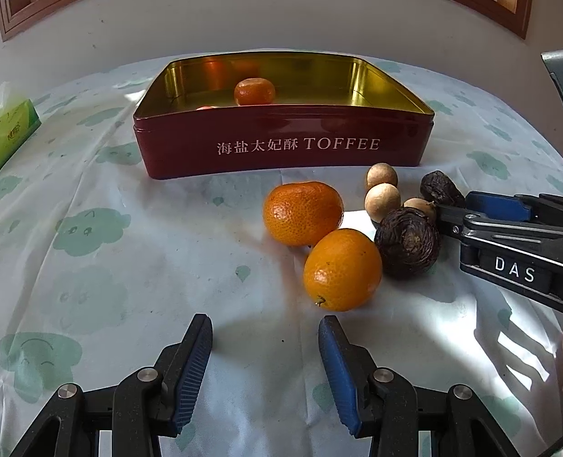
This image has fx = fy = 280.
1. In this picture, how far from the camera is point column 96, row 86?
Approx. 39 cm
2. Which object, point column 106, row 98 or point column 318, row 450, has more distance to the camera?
Point column 106, row 98
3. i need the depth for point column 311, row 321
Approx. 13 cm
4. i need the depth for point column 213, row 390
Approx. 10 cm
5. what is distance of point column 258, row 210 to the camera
Approx. 18 cm
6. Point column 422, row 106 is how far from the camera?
Approx. 21 cm
